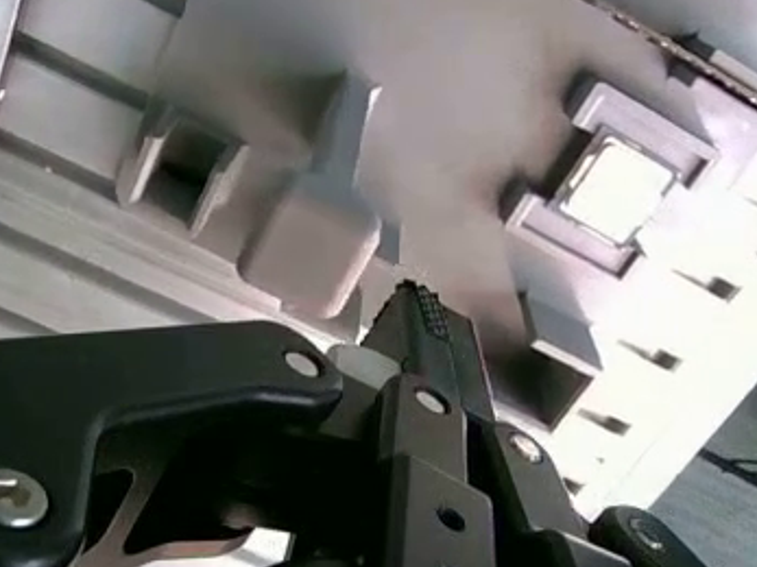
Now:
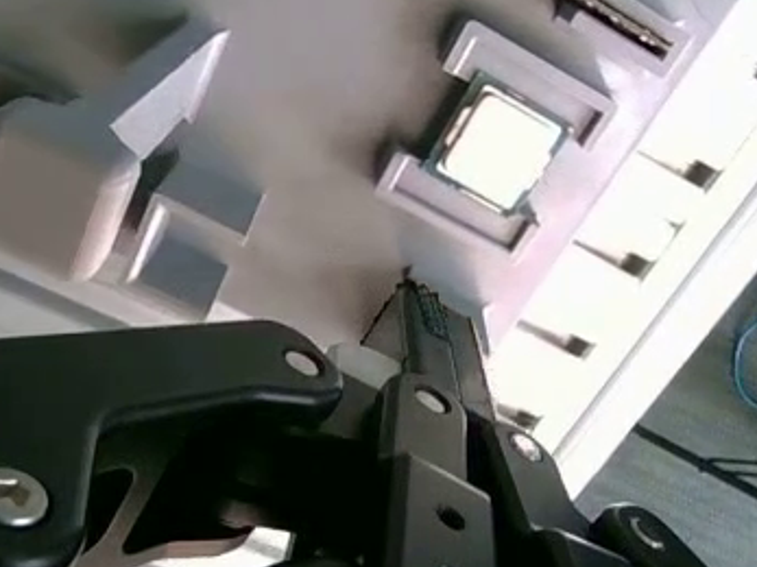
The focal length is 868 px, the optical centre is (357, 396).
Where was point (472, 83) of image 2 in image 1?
[596, 135]
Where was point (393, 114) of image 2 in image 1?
[520, 159]
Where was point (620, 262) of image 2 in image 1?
[710, 287]
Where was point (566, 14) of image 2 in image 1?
[682, 77]
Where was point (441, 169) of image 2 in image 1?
[564, 207]
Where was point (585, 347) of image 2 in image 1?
[674, 362]
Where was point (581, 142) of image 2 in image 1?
[687, 185]
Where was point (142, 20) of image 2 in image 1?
[307, 77]
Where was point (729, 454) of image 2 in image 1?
[751, 455]
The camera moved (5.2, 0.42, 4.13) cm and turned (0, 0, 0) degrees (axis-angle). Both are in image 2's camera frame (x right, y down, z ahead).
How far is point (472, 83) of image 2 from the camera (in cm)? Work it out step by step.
In image 1: (596, 135)
Lens distortion: small
Corrected for the turn = (596, 135) rotated by (0, 0, 0) degrees = (596, 135)
Disparity in x = 596 - 472 = 124 px
Pixels from centre = 596 - 357 = 239 px
Depth = (focal length * move right - pixels from centre * move ahead) / disparity = (868 * 5.2 - 239 * 4.13) / 124 = (4513.6 - 987.07) / 124 = 3526.53 / 124 = 28.4 cm
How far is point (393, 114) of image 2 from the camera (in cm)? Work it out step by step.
In image 1: (520, 159)
Lens distortion: small
Corrected for the turn = (520, 159) rotated by (0, 0, 0) degrees = (520, 159)
Disparity in x = 520 - 393 = 127 px
Pixels from centre = 520 - 357 = 163 px
Depth = (focal length * move right - pixels from centre * move ahead) / disparity = (868 * 5.2 - 163 * 4.13) / 127 = (4513.6 - 673.19) / 127 = 3840.41 / 127 = 30.2 cm
